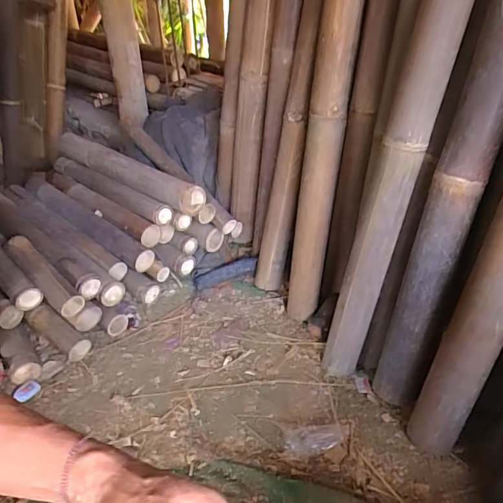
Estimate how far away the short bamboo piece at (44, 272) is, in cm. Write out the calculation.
Edges: (9, 240), (78, 313)
Physical size ~ 22.6 cm
Size in pixels = sqrt((78 - 9)**2 + (313 - 240)**2) = 100 px
Focal length ~ 430 px
Distance = focal length * physical size / size in pixels = 430 * 22.6 / 100 = 97.2 cm
